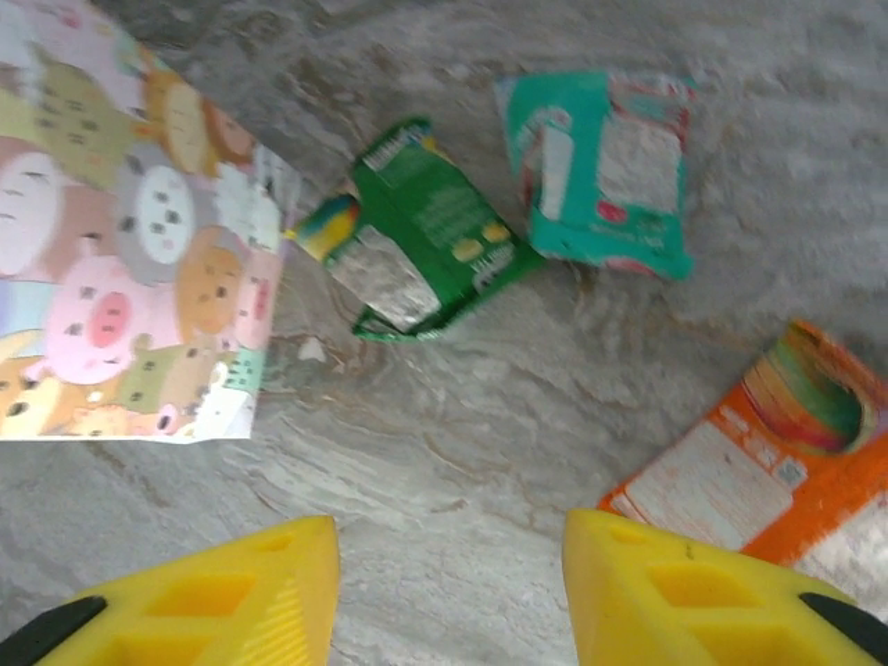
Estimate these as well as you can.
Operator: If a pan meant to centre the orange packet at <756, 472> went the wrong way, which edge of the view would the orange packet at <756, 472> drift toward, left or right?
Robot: right
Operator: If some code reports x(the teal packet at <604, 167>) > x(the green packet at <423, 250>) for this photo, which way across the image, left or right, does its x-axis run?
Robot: right
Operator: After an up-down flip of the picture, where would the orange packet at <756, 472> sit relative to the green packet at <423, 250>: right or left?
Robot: right
